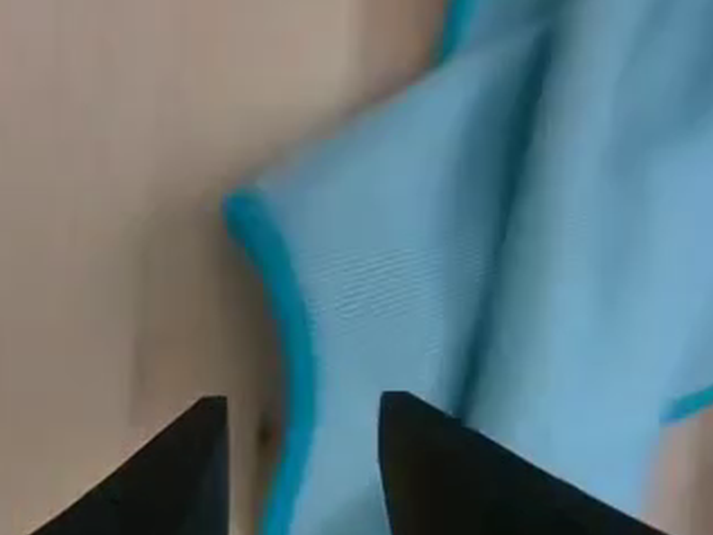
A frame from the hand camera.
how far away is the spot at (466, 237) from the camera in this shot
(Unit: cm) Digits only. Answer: 19.4
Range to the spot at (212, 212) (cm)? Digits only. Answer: 15.9
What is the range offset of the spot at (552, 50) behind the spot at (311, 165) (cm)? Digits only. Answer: 3.6
